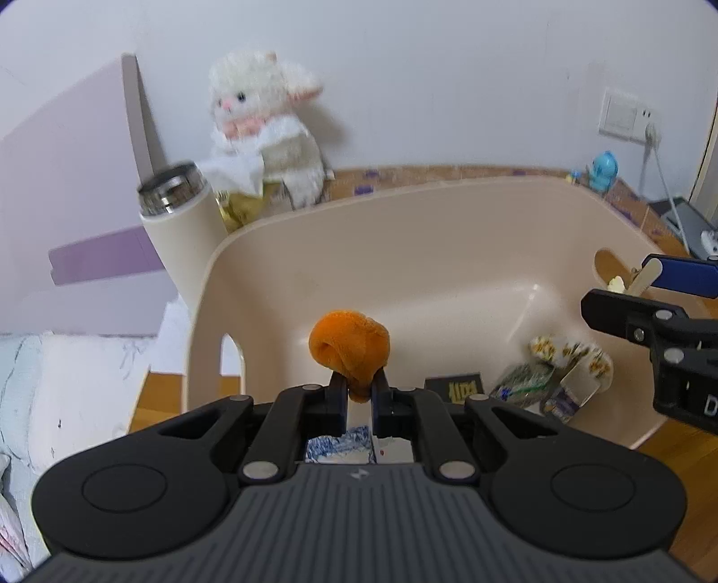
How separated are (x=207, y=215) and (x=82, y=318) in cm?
67.3

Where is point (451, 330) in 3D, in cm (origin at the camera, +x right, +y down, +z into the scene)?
(7.9, 3.3, 28.2)

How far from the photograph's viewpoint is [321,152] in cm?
50.7

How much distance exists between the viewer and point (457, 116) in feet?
1.51

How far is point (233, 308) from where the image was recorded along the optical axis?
0.21m

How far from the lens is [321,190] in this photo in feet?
1.52

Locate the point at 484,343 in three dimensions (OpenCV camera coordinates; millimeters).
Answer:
(106, 44, 270)

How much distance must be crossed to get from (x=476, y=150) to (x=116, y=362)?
2.744ft

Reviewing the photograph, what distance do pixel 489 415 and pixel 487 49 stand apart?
20.34 inches

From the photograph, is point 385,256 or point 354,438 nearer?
point 354,438

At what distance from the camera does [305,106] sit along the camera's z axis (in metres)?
0.45

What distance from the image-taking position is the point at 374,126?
47.7 centimetres

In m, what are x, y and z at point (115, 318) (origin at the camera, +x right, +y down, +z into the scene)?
(-0.542, 0.059, 0.597)

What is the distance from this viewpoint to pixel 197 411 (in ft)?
0.27

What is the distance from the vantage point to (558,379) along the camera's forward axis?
20.2 cm

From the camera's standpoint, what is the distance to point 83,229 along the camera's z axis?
0.47 metres

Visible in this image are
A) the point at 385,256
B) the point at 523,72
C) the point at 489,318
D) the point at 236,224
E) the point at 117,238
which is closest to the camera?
the point at 385,256

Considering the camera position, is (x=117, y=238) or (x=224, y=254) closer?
(x=224, y=254)

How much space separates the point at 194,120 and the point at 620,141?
77.6cm

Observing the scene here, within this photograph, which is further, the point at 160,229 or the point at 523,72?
the point at 523,72

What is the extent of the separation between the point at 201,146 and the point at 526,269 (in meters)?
0.52

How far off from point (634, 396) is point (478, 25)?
498 mm

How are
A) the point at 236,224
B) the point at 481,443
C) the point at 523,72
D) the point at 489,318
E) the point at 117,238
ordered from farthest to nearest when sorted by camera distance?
the point at 117,238 → the point at 523,72 → the point at 236,224 → the point at 489,318 → the point at 481,443
